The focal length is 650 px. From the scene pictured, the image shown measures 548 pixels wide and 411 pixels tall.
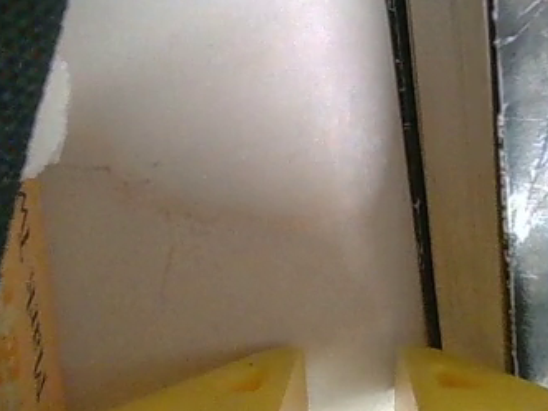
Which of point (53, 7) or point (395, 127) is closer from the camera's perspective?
point (53, 7)

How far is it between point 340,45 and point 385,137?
13 mm

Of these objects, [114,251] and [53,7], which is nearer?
[53,7]

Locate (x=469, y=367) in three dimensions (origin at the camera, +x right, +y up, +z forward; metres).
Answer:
(0.025, -0.020, 0.082)

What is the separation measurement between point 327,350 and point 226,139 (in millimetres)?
33

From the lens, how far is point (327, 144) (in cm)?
7.9

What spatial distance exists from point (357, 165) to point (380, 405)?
0.04 m

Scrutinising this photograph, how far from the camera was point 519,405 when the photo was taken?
0.07 m

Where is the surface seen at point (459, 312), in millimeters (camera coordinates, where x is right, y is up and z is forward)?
(24, -14, 85)

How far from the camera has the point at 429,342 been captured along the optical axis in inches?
3.64

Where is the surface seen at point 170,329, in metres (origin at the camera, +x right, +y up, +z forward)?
(-0.013, -0.015, 0.085)

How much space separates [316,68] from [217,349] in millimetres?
38

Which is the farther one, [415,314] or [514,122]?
[415,314]

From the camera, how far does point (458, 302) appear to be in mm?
84

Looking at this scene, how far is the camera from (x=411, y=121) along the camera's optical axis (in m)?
0.08

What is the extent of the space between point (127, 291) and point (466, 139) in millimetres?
45

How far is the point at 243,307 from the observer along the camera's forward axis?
0.280 feet

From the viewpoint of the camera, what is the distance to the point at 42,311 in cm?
7.7

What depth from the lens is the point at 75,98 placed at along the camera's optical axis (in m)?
0.07

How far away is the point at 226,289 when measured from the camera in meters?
0.08
